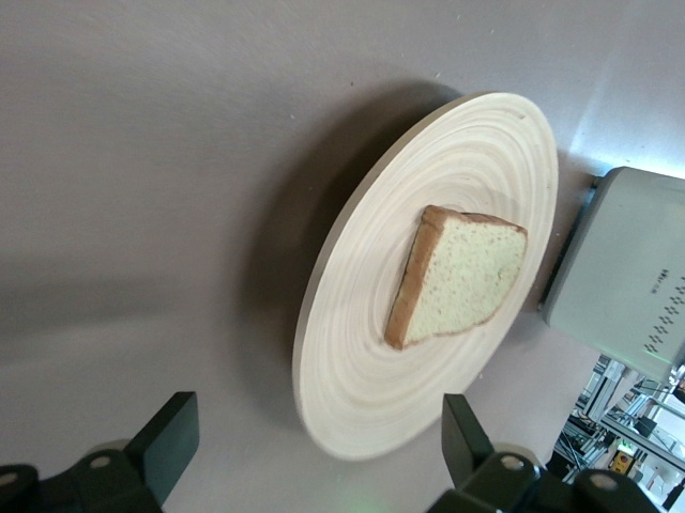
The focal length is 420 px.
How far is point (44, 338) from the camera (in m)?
0.177
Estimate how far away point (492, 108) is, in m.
0.263
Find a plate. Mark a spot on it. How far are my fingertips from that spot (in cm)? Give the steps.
Where the fingertips would meet: pixel (319, 417), depth ≈ 16.4 cm
Plate: pixel (482, 155), depth ≈ 30.2 cm
Ahead = object depth − fingertip depth = 30.2 − 16.4 = 13.8 cm
Right of the fingertips ≈ 11.0 cm
Down from the fingertips ≈ -13.9 cm
Distance = √(ahead² + right² + down²) = √(13.8² + 11.0² + (-13.9)²) = 22.5 cm
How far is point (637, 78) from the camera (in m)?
0.485
